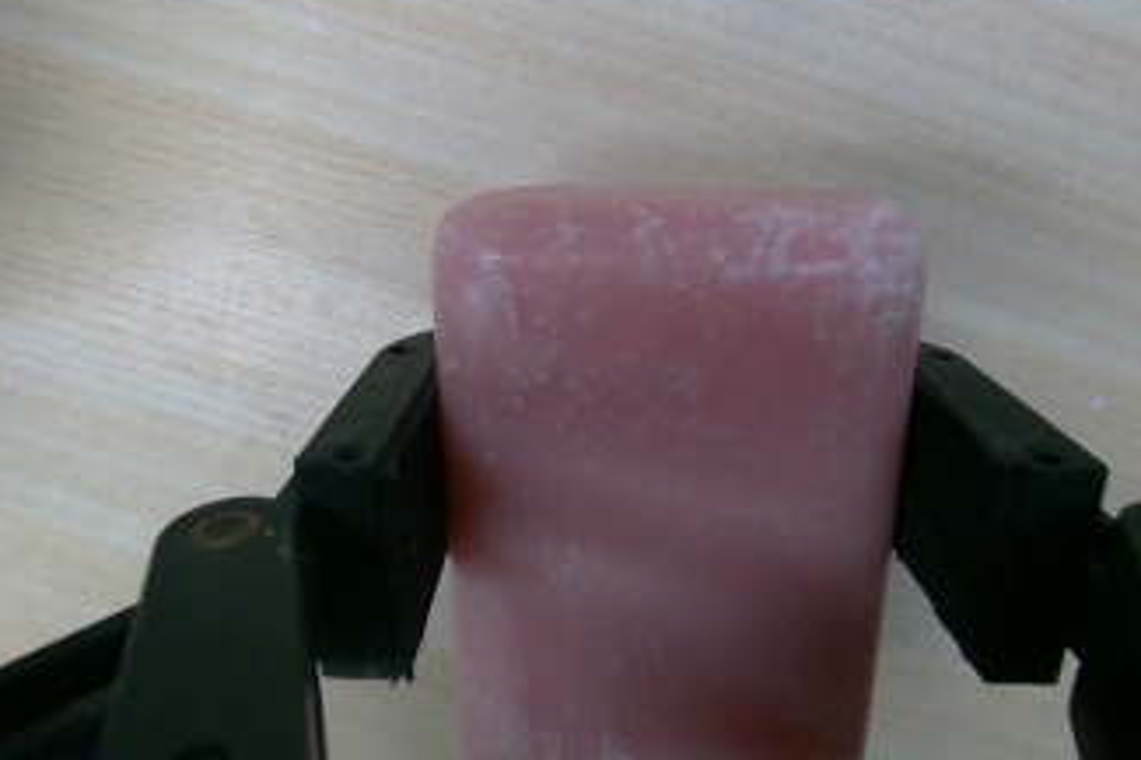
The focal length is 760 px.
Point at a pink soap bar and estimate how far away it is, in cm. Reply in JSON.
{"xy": [677, 327], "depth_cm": 6.8}
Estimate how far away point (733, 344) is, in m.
0.068
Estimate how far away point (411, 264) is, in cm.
11.9
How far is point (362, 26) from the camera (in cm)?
11.2
